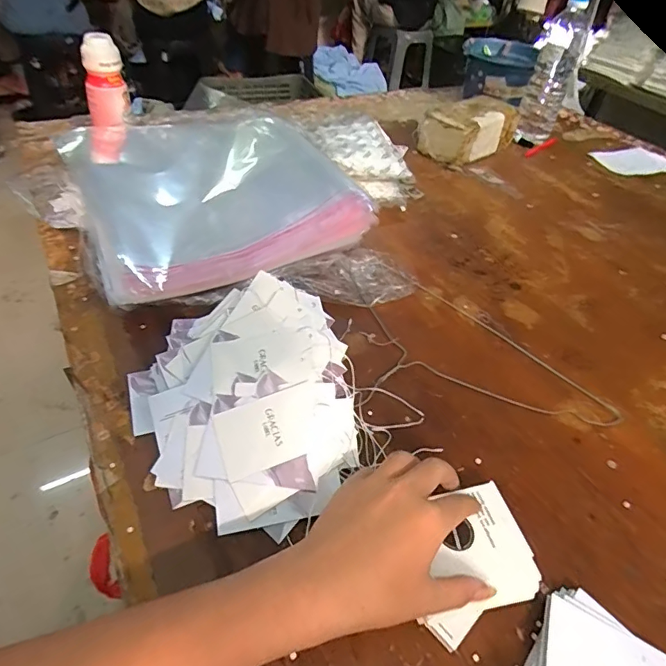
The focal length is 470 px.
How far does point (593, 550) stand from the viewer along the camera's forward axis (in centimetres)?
39.5

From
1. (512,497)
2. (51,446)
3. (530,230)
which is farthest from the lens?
(51,446)

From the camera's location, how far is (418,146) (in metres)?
0.899

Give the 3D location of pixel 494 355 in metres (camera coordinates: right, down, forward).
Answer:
(0.187, 0.025, 0.547)

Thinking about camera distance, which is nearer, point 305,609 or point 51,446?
point 305,609

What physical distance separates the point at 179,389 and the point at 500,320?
390 millimetres

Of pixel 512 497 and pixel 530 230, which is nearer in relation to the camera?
pixel 512 497

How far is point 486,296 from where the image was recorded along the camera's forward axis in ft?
2.039

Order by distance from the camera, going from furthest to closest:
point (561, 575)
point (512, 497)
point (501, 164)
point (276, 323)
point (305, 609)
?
point (501, 164)
point (276, 323)
point (512, 497)
point (561, 575)
point (305, 609)

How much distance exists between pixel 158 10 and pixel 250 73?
61.3 centimetres

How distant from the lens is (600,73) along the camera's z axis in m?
2.049

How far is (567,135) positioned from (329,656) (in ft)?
3.603

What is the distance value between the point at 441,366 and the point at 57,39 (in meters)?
2.089

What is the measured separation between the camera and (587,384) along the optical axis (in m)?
0.529

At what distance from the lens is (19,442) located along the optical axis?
1194 millimetres

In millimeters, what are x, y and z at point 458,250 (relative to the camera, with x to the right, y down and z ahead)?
(184, -123, 692)

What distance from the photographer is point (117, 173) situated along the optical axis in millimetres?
651

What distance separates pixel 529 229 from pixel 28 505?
1.188m

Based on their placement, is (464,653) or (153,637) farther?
(464,653)

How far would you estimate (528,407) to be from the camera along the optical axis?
49.6cm

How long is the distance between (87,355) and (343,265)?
0.310 meters

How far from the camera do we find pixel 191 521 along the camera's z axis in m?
0.378

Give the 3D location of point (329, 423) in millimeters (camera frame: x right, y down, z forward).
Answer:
(-3, 77, 411)
